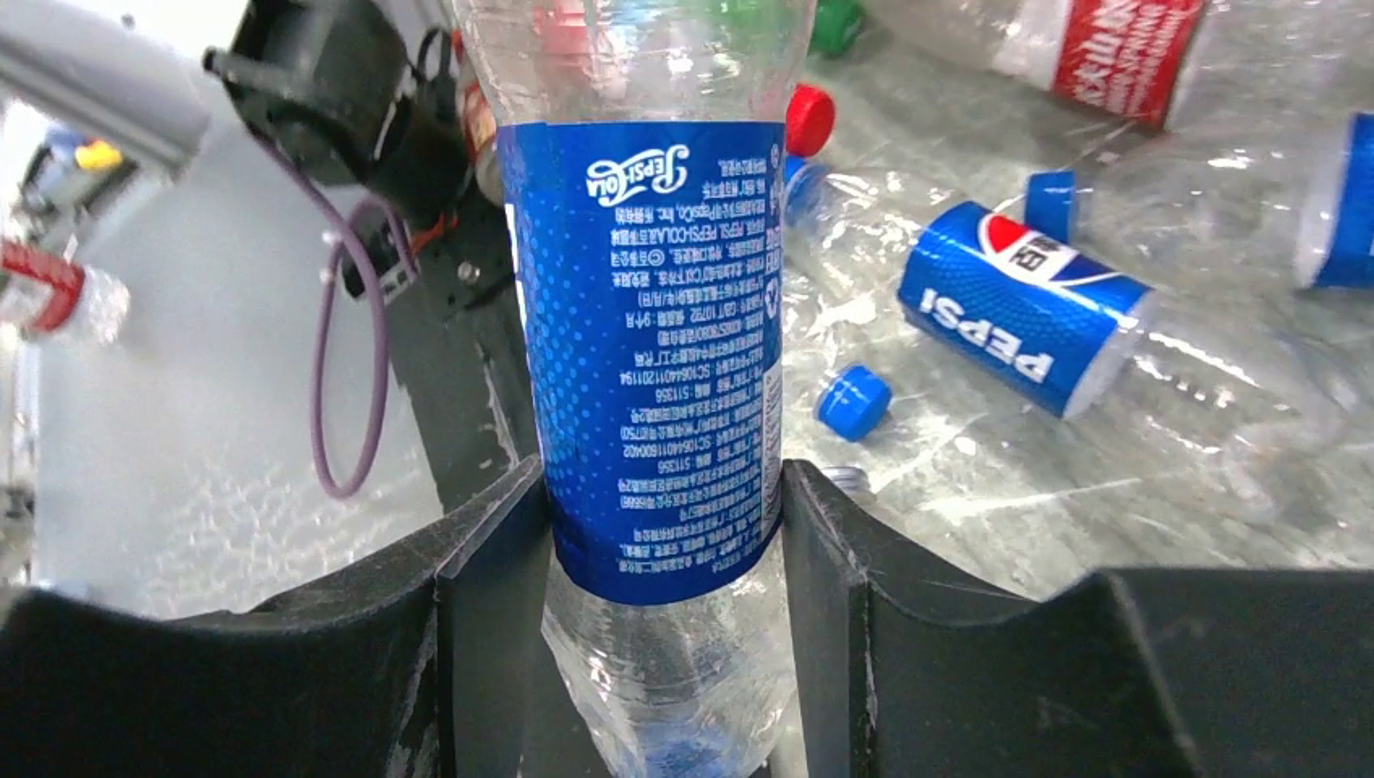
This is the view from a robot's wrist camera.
The real width of the blue cap near column 856, row 397 is roughly 3 cm.
The blue cap near column 856, row 397 appears at a camera distance of 29 cm.
